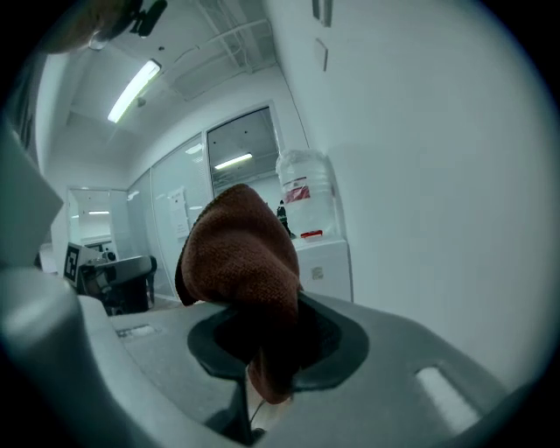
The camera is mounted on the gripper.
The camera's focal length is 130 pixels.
i need the depth for the cloth at (246,262)
(1) 7.8cm
(2) 11.2cm
(3) 16.2cm
-> (1)
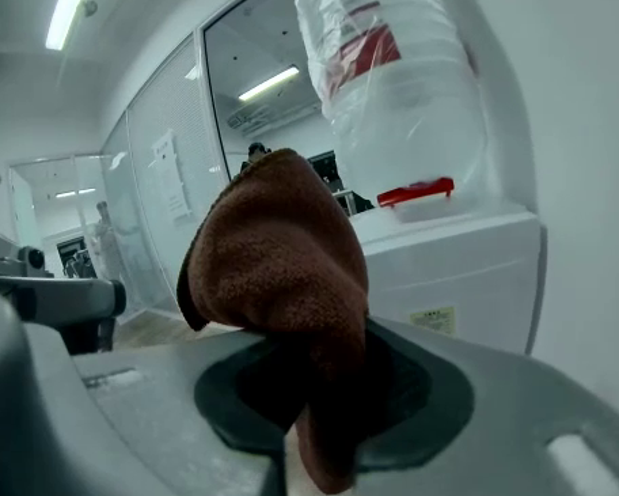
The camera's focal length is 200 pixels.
i need the depth for the spot at (209,192)
(1) 279.5cm
(2) 63.2cm
(3) 30.0cm
(4) 132.9cm
-> (4)
